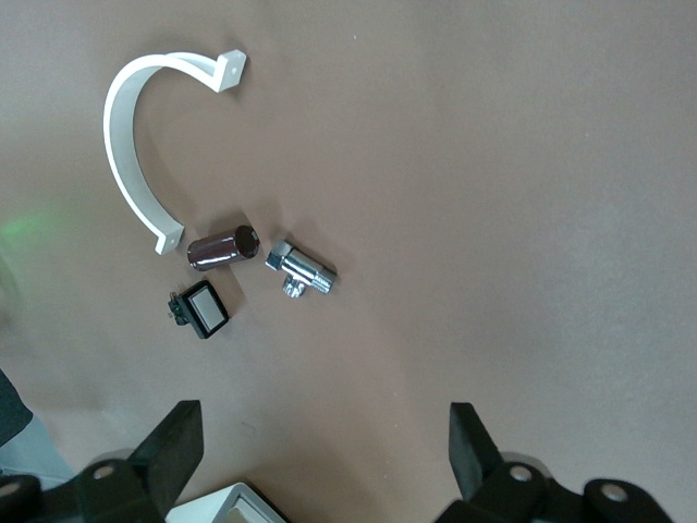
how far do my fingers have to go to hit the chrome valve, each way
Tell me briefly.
Head 1.3 inches left, 1.7 inches up and 7.4 inches forward.
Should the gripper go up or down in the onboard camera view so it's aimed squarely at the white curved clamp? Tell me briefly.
Up, in the camera frame.
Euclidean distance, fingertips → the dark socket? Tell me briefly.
9.2 inches, roughly.
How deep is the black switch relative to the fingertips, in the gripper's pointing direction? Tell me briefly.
The black switch: 9.6 inches.
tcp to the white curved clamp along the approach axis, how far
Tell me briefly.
8.6 inches forward.
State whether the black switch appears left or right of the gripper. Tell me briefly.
For the black switch, it's left.
